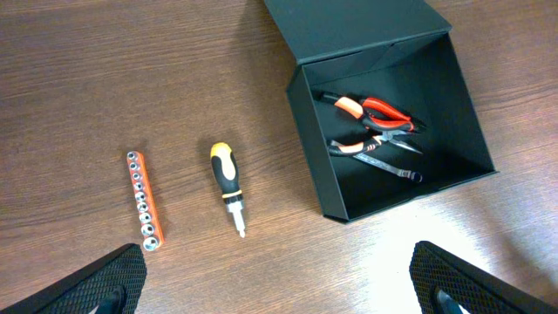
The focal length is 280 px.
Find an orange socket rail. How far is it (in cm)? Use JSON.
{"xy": [152, 231], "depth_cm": 32.8}
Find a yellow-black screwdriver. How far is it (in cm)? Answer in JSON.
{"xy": [223, 162], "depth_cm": 33.9}
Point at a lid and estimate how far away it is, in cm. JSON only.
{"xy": [330, 29], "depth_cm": 33.9}
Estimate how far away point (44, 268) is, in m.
0.327
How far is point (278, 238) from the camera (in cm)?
36.7
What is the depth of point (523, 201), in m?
0.423
